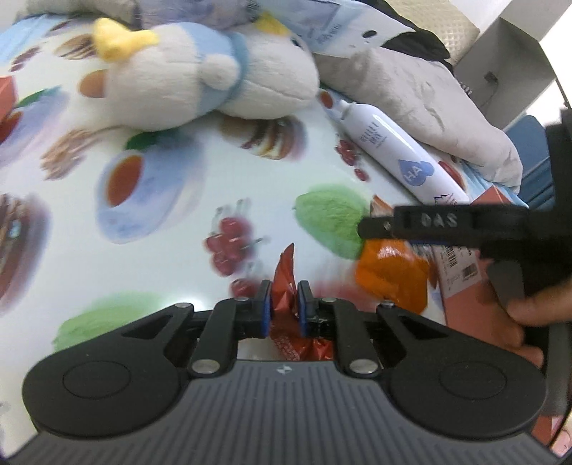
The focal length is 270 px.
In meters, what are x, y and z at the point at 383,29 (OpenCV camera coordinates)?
(0.119, -0.237, 0.247)

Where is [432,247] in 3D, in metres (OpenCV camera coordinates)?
(0.194, 0.031, 0.316)

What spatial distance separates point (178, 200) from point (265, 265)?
0.09 m

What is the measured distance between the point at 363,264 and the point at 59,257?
24.2 cm

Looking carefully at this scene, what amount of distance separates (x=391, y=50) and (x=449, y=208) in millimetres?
569

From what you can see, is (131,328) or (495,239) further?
(495,239)

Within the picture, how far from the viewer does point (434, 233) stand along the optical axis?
0.450 feet

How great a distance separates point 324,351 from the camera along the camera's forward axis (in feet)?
0.42

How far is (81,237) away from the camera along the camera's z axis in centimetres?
14.8

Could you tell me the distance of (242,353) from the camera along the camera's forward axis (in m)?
0.16

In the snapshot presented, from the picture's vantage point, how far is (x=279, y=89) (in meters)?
0.23

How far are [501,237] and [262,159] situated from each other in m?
0.22

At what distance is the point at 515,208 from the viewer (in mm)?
102

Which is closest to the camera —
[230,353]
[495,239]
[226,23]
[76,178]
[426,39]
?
[230,353]

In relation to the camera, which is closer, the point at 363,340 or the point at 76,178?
the point at 363,340

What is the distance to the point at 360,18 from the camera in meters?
0.22

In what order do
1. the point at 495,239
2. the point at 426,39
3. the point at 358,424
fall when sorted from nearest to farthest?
the point at 358,424 → the point at 495,239 → the point at 426,39

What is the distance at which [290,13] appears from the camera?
0.21 m

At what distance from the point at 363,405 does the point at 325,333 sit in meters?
0.06

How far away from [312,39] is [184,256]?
0.915 feet

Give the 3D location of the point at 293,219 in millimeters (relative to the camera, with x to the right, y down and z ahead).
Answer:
(7, -5, 240)

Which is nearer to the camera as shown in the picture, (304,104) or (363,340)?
(363,340)

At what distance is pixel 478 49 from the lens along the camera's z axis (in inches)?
49.87
